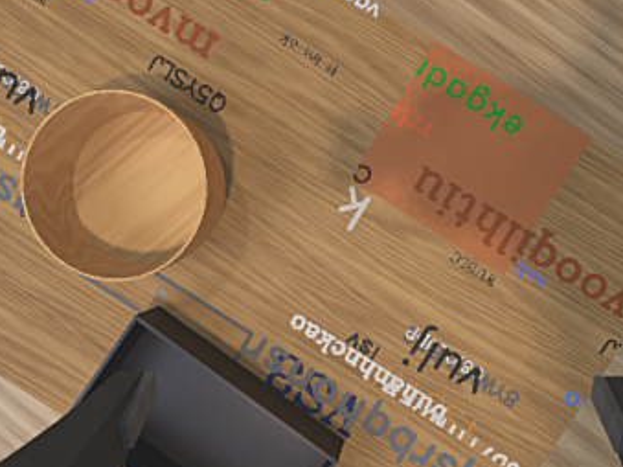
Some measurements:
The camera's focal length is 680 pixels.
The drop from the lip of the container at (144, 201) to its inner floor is 5cm.
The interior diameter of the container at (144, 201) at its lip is 10cm.
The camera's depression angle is 81°.
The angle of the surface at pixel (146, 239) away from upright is 90°.
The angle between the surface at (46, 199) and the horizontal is 86°.
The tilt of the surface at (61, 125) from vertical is 4°.
